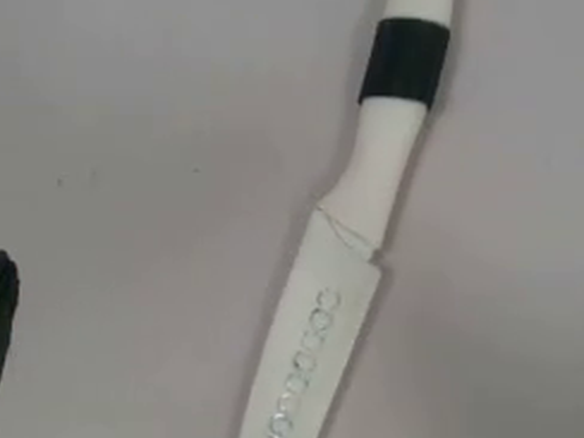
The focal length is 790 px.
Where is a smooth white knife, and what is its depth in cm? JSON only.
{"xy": [333, 276], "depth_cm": 24.2}
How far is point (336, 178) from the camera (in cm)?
24.6
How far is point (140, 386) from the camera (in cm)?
25.8
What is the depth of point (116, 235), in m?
0.258
